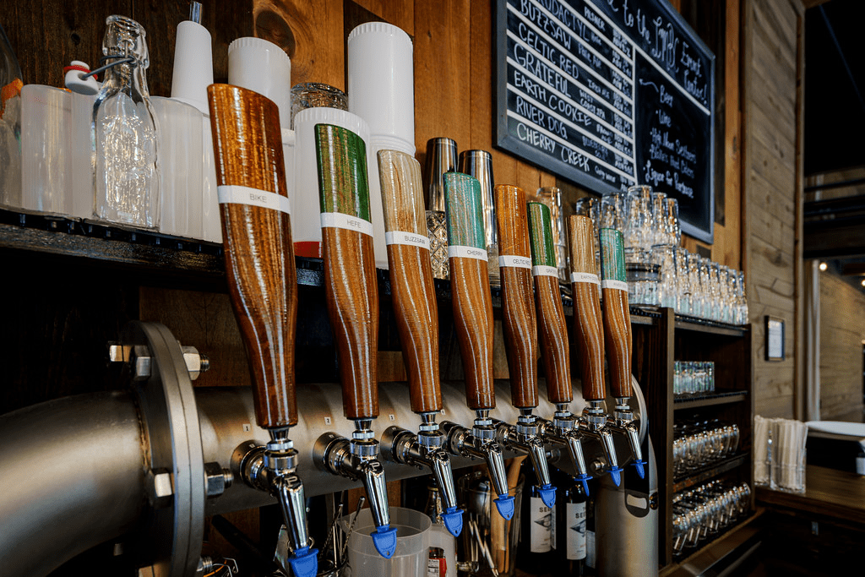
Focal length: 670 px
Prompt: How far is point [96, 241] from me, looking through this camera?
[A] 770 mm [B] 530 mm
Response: B

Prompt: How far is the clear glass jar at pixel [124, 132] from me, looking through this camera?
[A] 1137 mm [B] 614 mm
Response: B

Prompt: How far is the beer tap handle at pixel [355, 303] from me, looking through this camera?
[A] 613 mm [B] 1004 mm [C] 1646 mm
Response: A

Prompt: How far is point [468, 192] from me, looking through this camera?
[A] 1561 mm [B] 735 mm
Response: B

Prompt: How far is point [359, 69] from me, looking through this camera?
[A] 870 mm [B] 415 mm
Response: A

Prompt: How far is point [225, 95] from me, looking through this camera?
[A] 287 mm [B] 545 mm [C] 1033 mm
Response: B

